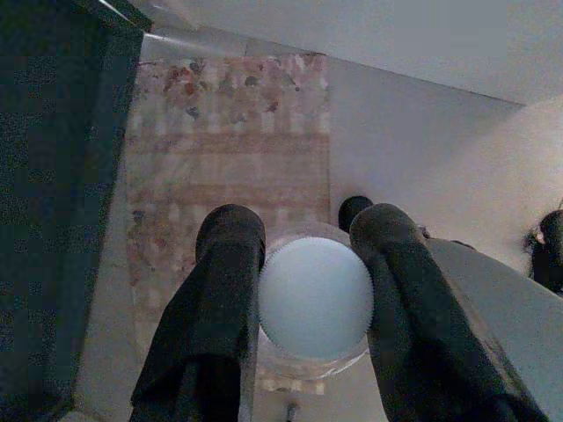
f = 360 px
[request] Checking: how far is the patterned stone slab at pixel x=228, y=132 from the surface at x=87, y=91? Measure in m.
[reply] About 0.24 m
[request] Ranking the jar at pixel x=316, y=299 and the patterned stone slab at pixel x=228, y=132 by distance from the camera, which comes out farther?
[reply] The patterned stone slab
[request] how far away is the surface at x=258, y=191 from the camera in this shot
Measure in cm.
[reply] About 64 cm
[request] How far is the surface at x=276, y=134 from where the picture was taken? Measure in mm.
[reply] About 624 mm
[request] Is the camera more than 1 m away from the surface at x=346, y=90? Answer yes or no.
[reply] No
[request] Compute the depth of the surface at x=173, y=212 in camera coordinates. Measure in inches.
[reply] About 26 in
